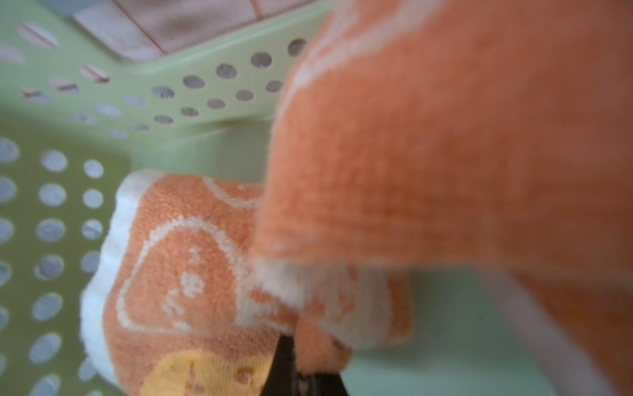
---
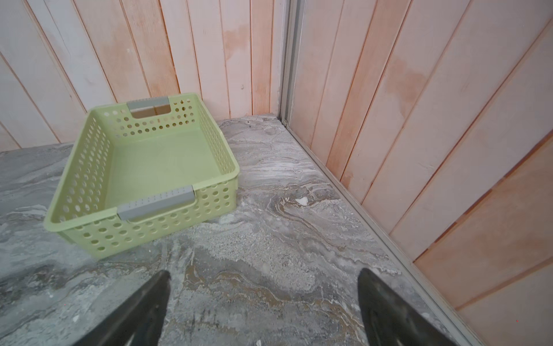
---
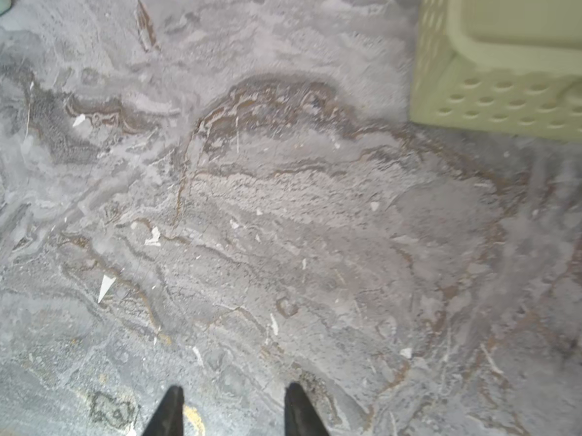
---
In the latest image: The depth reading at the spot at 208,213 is 0.232 m.
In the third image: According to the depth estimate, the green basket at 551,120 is 0.211 m from the camera.
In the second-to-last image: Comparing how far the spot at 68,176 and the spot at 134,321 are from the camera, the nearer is the spot at 134,321.
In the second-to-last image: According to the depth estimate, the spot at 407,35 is 0.261 m from the camera.
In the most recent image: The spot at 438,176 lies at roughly 0.235 m from the camera.
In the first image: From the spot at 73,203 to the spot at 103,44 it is 0.075 m.
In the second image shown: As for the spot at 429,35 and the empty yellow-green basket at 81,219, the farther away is the spot at 429,35.
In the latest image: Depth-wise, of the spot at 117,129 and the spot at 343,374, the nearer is the spot at 343,374.
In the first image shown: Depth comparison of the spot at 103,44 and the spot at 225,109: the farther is the spot at 225,109.
